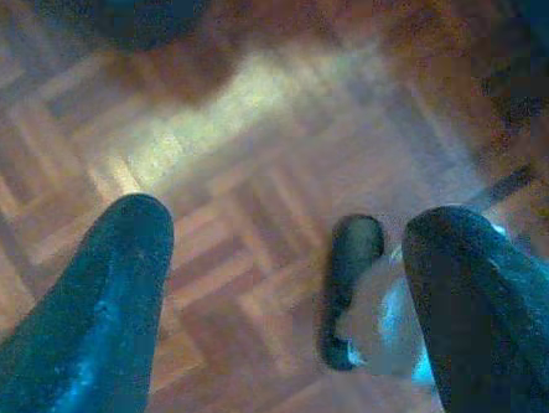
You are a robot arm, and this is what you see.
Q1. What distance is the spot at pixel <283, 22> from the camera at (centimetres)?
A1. 64.3 cm

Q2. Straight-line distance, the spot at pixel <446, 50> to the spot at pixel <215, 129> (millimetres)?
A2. 314 mm

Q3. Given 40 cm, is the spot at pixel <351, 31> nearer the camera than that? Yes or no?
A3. no

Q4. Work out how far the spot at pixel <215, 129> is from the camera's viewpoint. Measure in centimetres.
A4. 65.3 cm

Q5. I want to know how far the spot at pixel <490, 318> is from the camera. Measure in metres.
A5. 0.072 m

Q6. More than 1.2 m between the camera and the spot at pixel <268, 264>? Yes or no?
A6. no

